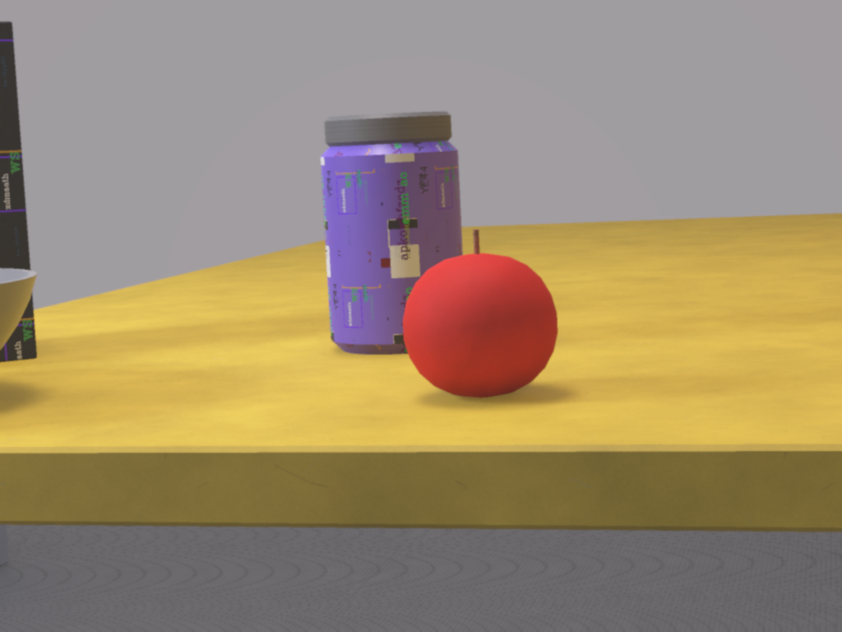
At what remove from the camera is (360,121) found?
2.708ft

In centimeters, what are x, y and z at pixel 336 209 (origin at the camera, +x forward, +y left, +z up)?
(83.8, 4.3, 5.4)

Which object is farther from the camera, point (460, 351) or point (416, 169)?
point (416, 169)

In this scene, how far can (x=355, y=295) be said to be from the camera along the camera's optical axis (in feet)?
2.741

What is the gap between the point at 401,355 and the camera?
83.1 cm

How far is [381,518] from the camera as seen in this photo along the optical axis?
0.591 m

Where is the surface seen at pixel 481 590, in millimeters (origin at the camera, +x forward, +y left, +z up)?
(3486, -127, -576)

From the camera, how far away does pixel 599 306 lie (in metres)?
1.017

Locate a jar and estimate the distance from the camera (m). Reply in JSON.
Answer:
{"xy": [386, 220], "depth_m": 0.825}

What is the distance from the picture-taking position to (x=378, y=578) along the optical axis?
361.9 cm

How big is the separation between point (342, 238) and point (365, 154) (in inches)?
1.76

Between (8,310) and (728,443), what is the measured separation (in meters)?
0.327

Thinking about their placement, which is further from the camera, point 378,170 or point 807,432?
point 378,170

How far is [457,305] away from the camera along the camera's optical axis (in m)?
0.658

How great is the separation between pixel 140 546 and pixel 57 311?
2.954 m

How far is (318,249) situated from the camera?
5.564 ft

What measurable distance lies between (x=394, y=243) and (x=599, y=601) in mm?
2632

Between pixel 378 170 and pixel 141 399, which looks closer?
pixel 141 399
